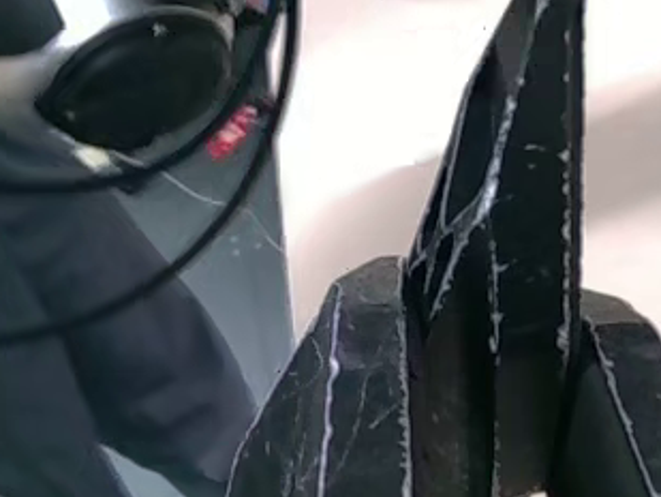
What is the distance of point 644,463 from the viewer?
0.200 feet

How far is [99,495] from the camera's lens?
724 mm

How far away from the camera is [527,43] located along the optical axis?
0.071 meters

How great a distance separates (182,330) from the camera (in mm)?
878

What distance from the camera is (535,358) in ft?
0.234

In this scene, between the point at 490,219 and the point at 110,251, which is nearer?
the point at 490,219

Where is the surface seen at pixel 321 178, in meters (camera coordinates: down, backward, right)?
(-0.034, -0.415, -0.003)

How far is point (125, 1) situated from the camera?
0.261m

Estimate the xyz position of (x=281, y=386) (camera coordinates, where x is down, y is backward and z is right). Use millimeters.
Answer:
(11, -71, -4)

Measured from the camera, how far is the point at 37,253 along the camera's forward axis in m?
0.726

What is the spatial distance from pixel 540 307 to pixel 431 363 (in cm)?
1.2

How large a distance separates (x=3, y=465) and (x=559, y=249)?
0.657m

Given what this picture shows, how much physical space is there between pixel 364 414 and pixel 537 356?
0.055ft

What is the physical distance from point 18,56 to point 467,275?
0.750 ft

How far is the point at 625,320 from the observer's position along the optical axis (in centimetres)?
7.4

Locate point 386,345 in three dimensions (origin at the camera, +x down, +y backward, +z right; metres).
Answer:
(0.008, -0.071, 0.005)

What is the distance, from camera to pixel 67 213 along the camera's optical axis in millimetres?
750

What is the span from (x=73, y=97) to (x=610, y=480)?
9.56 inches
